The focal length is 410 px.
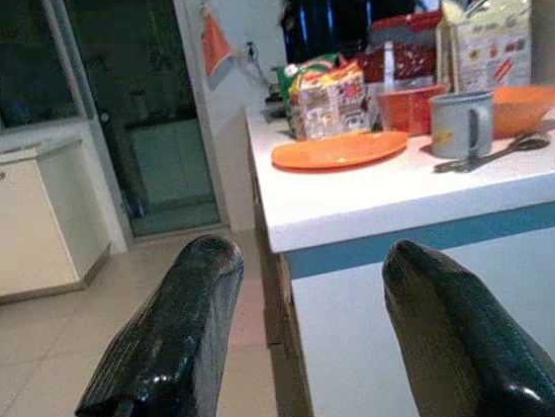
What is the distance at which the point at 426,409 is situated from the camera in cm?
7.9

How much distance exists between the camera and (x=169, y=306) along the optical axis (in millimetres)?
69

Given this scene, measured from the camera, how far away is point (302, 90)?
80.1cm

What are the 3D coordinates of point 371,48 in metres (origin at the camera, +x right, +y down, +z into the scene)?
(0.197, -0.335, 0.868)

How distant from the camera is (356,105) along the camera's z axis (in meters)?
0.823

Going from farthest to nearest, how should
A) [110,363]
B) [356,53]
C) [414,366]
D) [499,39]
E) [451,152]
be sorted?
[356,53]
[499,39]
[451,152]
[414,366]
[110,363]

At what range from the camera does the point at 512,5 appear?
2.414 feet

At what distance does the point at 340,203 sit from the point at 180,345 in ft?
1.341

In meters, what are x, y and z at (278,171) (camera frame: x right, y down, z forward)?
(0.002, -0.058, 0.655)

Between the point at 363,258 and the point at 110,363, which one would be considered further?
the point at 363,258

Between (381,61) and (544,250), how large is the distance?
1.591 ft

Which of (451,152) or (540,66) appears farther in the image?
(540,66)

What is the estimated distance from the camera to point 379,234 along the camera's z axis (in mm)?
448

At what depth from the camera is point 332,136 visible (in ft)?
2.729

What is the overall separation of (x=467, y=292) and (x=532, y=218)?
1.546 feet

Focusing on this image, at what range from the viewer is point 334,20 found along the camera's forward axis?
917 mm

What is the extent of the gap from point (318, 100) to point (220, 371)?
0.771m

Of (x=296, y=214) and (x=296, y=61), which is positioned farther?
(x=296, y=61)

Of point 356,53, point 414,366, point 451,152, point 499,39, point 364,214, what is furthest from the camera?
point 356,53

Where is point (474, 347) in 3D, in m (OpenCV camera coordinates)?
(0.030, 0.021, 0.062)

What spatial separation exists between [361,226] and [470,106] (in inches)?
9.03

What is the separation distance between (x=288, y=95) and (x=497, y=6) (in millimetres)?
418

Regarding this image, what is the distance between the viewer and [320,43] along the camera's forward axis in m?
0.944
